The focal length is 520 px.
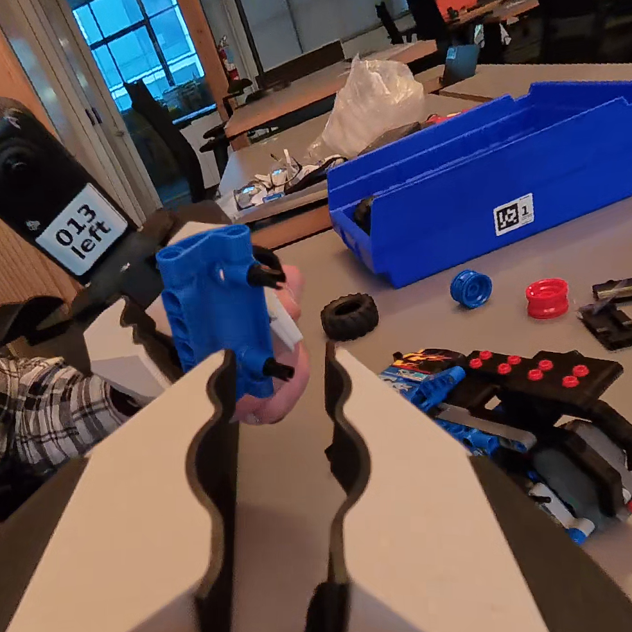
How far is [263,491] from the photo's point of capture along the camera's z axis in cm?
35.7

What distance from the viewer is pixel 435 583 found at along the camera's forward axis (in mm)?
67

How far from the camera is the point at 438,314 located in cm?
50.3

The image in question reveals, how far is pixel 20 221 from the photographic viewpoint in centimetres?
24.5

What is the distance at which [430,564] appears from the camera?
0.230ft

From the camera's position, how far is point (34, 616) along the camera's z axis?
0.190 ft

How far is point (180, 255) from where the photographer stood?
135mm

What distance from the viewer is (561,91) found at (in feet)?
2.219

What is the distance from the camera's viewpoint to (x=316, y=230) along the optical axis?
850 mm
